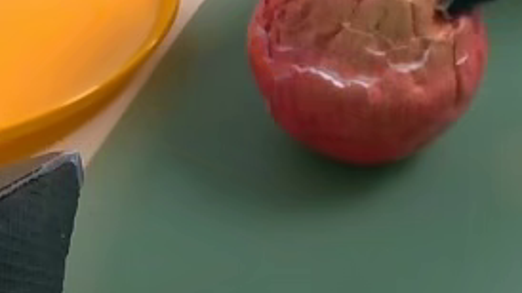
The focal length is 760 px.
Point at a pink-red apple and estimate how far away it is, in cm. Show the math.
Position in the image: (364, 71)
Opposite edges: (256, 77), (440, 14)
Apparent size = sqrt((440 - 256)**2 + (77 - 14)**2) = 194 px
Physical size ~ 5.8 cm
Depth = focal length * physical size / apparent size = 760 * 5.8 / 194 = 22.7 cm
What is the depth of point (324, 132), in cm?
22.7
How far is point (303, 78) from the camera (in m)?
0.22
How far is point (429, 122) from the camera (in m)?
0.23
